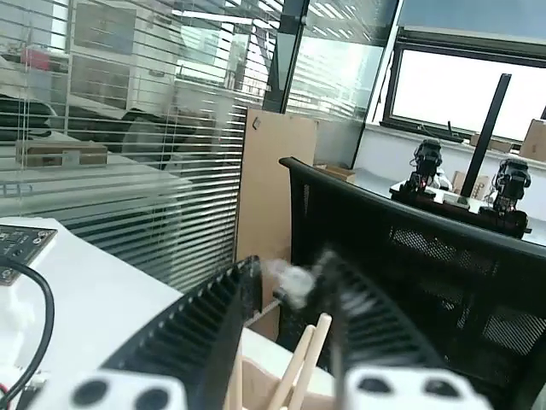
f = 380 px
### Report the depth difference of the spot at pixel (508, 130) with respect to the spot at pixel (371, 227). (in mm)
Approx. 1425mm.

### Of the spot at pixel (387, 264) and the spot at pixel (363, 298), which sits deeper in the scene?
The spot at pixel (387, 264).

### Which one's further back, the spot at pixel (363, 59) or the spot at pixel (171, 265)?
The spot at pixel (363, 59).

